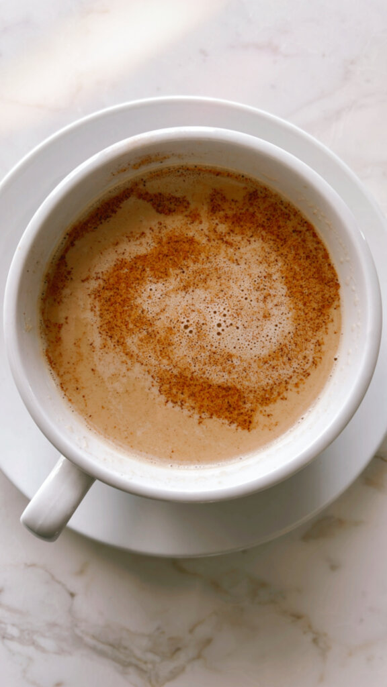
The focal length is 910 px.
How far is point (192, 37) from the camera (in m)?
0.294
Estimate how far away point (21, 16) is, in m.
0.296
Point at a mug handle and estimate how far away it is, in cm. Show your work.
Location: (56, 500)
Edge pixels: (33, 534), (78, 467)
Size in the image = √((78 − 33)² + (534 − 467)²) = 81 px
True size ≈ 2.0 cm
Distance from the camera = focal length × true size ÷ size in the image = 910 × 2.0 ÷ 81 = 22.5 cm
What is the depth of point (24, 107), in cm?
29.4
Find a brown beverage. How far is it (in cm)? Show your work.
Location: (192, 314)
Edge pixels: (50, 364), (332, 267)
Size in the image = √((332 − 50)² + (364 − 267)²) = 298 px
True size ≈ 8.6 cm
Distance from the camera = focal length × true size ÷ size in the image = 910 × 8.6 ÷ 298 = 26.3 cm
